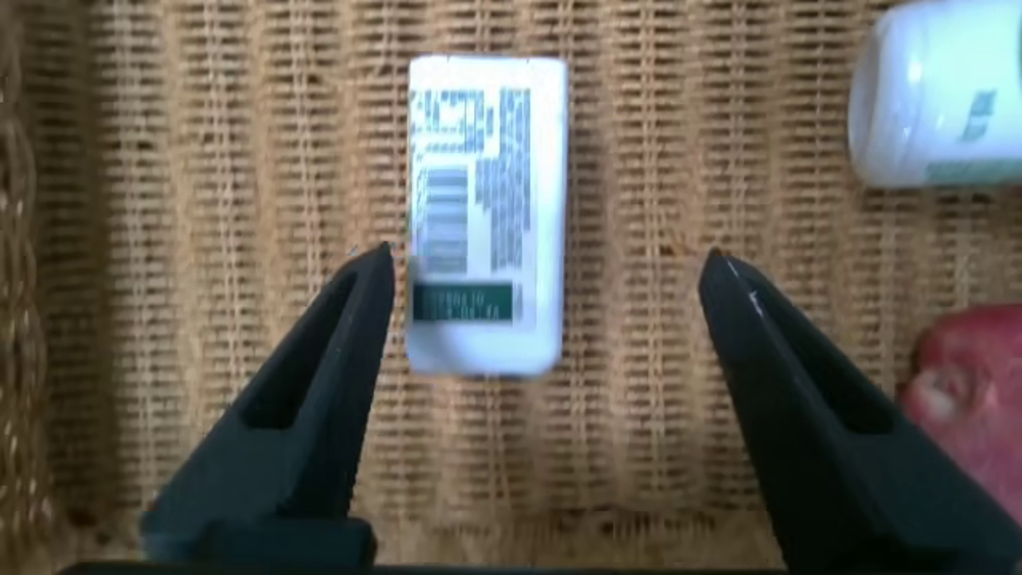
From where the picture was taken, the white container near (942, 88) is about 13.1 cm away.
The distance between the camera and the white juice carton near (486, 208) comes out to 13.2 cm.
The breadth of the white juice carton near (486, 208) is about 3.9 cm.
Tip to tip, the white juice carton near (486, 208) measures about 8.1 cm.
